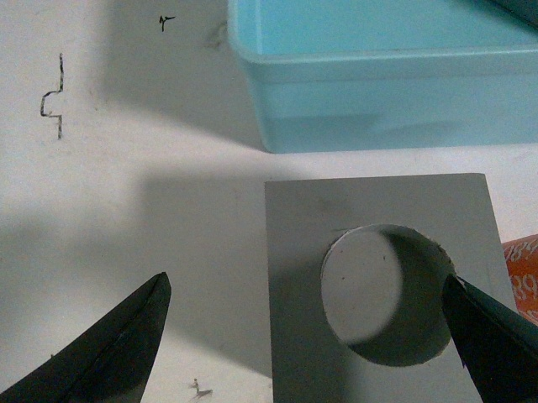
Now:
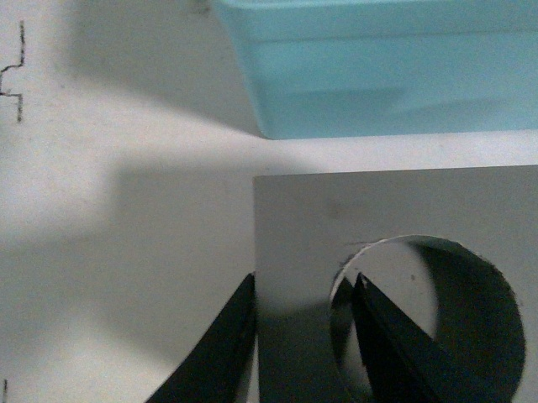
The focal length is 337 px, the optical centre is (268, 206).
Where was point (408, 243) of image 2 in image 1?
[380, 231]
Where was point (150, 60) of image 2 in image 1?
[170, 87]
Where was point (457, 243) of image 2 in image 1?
[413, 230]
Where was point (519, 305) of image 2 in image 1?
[456, 272]
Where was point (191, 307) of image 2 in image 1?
[207, 293]
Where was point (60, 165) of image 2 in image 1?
[95, 175]
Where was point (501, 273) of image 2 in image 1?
[444, 250]
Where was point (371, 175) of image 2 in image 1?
[351, 180]
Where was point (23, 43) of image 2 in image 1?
[62, 72]
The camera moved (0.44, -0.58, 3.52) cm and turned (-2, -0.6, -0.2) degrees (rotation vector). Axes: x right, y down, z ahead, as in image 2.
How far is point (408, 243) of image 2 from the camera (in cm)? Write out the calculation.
Match in image 1: (380, 231)
Lens distortion: small
Corrected for the turn = (380, 231) rotated by (2, 0.6, 0.2) degrees = (384, 220)
Disparity in x = 384 - 408 = -24 px
Pixels from centre = 384 - 268 = 116 px
Depth = (focal length × move right - pixels from centre × move ahead) / disparity = (337 × 0.44 - 116 × 3.52) / (-24) = (148.28 - 408.32) / (-24) = -260.04 / (-24) = 10.8 cm
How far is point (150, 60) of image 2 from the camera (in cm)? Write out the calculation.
Match in image 1: (170, 87)
Lens distortion: small
Corrected for the turn = (170, 87) rotated by (2, 0.6, 0.2) degrees = (173, 74)
Disparity in x = 173 - 150 = 23 px
Pixels from centre = 173 - 268 = -95 px
Depth = (focal length × move right - pixels from centre × move ahead) / disparity = (337 × 0.44 - (-95) × 3.52) / 23 = (148.28 - (-334.4)) / 23 = 482.68 / 23 = 21.0 cm
